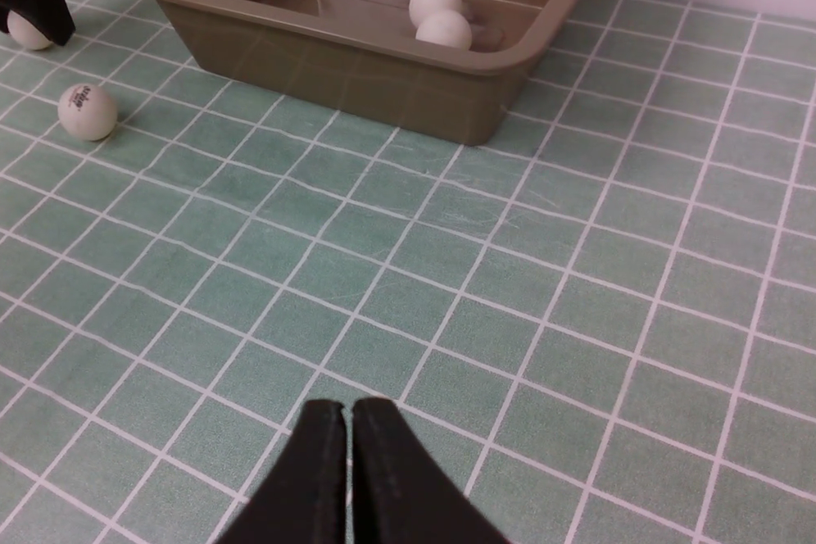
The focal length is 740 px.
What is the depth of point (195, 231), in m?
0.49
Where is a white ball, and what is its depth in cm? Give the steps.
Pixel: (86, 102)
Endpoints: (58, 112), (117, 112)
Size in the image = 117 - 58 = 59 px
Actual size: about 4.2 cm
Depth = focal length * actual size / size in the image = 740 * 4.2 / 59 = 52.7 cm
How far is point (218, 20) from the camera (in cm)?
51.8
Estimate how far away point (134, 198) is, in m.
0.52
